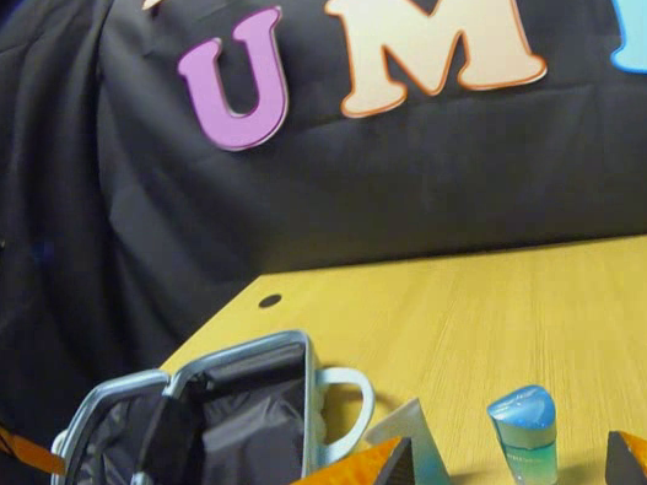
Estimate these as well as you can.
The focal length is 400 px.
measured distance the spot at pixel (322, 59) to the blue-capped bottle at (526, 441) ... 75.6 centimeters
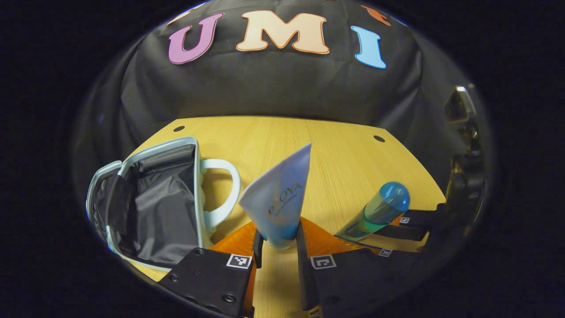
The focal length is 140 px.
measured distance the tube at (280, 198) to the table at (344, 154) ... 33.8 centimeters
